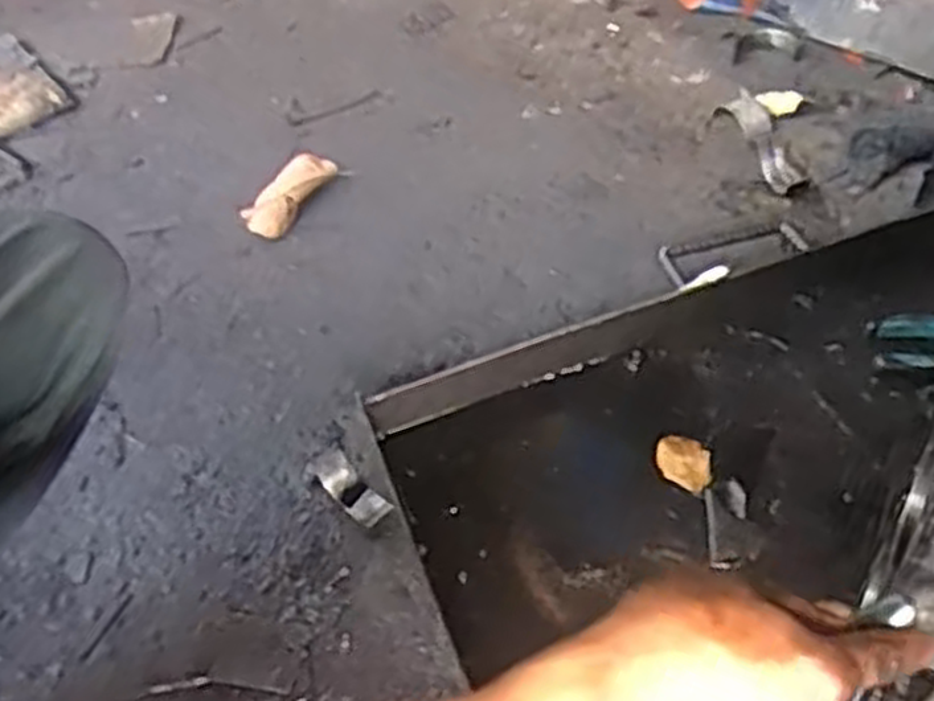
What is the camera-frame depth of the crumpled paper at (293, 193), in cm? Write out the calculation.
Edge pixels: (325, 157), (252, 233)
Physical size across the view ≈ 10.8 cm
Size in pixels = √((325 - 252)² + (233 - 157)²) = 105 px
Focal length ≈ 990 px
Depth = focal length × physical size / size in pixels = 990 × 10.8 / 105 = 101.8 cm
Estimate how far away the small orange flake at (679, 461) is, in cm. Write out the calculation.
Edge pixels: (691, 438), (691, 493)
Physical size across the view ≈ 4.2 cm
Size in pixels = 493 - 438 = 55 px
Depth = focal length × physical size / size in pixels = 990 × 4.2 / 55 = 75.6 cm
